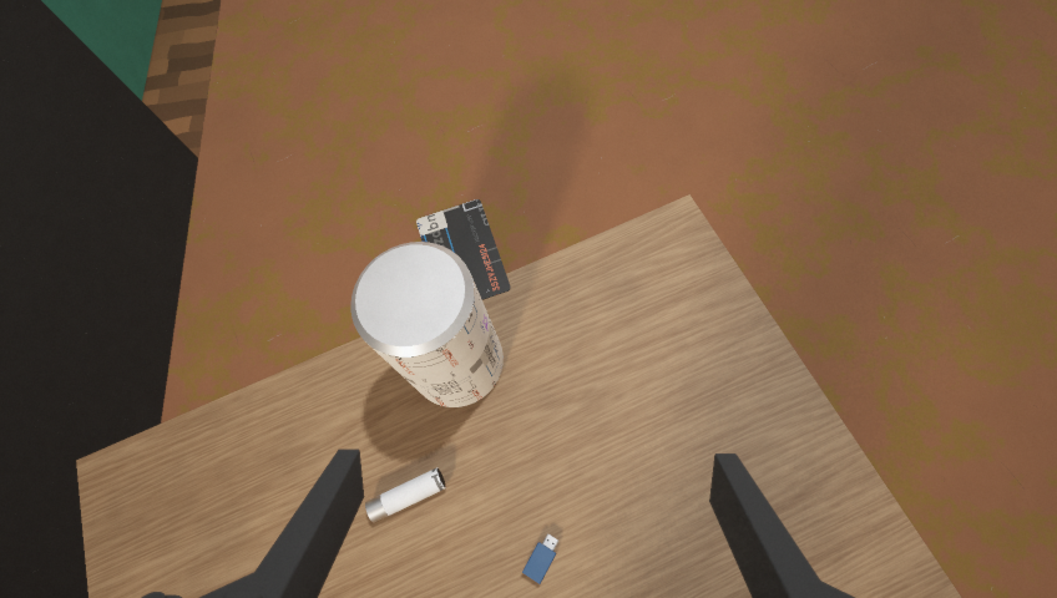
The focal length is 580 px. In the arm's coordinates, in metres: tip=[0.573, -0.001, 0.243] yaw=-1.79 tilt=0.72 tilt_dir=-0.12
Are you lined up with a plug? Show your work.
Plug: pixel (541, 558)
Where the gripper would land if lowered straight down: (566, 517)
Gap right in the image ~ -0.015 m
Gap up in the image ~ -0.024 m
Image right, in the arm's axes = (cos(yaw), sin(yaw)) = (cos(-1.79), sin(-1.79)) = (-0.217, -0.976)
Image up, in the arm's axes = (-sin(yaw), cos(yaw)) = (0.976, -0.217)
Move = gap right * image right + gap up * image up = -0.015 * (-0.217, -0.976) + (-0.024) * (0.976, -0.217) = (-0.020, 0.020) m
Target = tip + move = (0.573, -0.001) + (-0.020, 0.020) = (0.553, 0.019) m
Length of the move = sqrt((-0.020)**2 + 0.020**2) = 0.028 m
Lined up (within 0.02 m)? 0.028 >= 0.02, so no
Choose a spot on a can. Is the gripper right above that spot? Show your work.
Can: pixel (429, 323)
Where the gripper would land if lowered straight down: (566, 517)
Gap right in the image ~ -0.064 m
Gap up in the image ~ 0.086 m
Image right, in the arm's axes = (cos(yaw), sin(yaw)) = (cos(-1.79), sin(-1.79)) = (-0.217, -0.976)
Image up, in the arm's axes = (-sin(yaw), cos(yaw)) = (0.976, -0.217)
Move = gap right * image right + gap up * image up = -0.064 * (-0.217, -0.976) + 0.086 * (0.976, -0.217) = (0.098, 0.044) m
Target = tip + move = (0.573, -0.001) + (0.098, 0.044) = (0.671, 0.043) m
Length of the move = sqrt(0.098**2 + 0.044**2) = 0.107 m
Lined up (within 0.02 m)? 0.107 >= 0.02, so no
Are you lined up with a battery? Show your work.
Battery: pixel (405, 495)
Where the gripper would land if lowered straight down: (566, 517)
Gap right in the image ~ -0.101 m
Gap up in the image ~ 0.012 m
Image right, in the arm's axes = (cos(yaw), sin(yaw)) = (cos(-1.79), sin(-1.79)) = (-0.217, -0.976)
Image up, in the arm's axes = (-sin(yaw), cos(yaw)) = (0.976, -0.217)
Move = gap right * image right + gap up * image up = -0.101 * (-0.217, -0.976) + 0.012 * (0.976, -0.217) = (0.034, 0.096) m
Target = tip + move = (0.573, -0.001) + (0.034, 0.096) = (0.607, 0.095) m
Length of the move = sqrt(0.034**2 + 0.096**2) = 0.102 m
Lined up (within 0.02 m)? 0.102 >= 0.02, so no
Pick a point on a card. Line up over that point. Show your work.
Card: pixel (469, 243)
Where the gripper would land if lowered straight down: (566, 517)
Gap right in the image ~ -0.073 m
Gap up in the image ~ 0.199 m
Image right, in the arm's axes = (cos(yaw), sin(yaw)) = (cos(-1.79), sin(-1.79)) = (-0.217, -0.976)
Image up, in the arm's axes = (-sin(yaw), cos(yaw)) = (0.976, -0.217)
Move = gap right * image right + gap up * image up = -0.073 * (-0.217, -0.976) + 0.199 * (0.976, -0.217) = (0.210, 0.028) m
Target = tip + move = (0.573, -0.001) + (0.210, 0.028) = (0.783, 0.027) m
Length of the move = sqrt(0.210**2 + 0.028**2) = 0.212 m
Lined up before moving (within 0.02 m)? 0.212 >= 0.02, so no
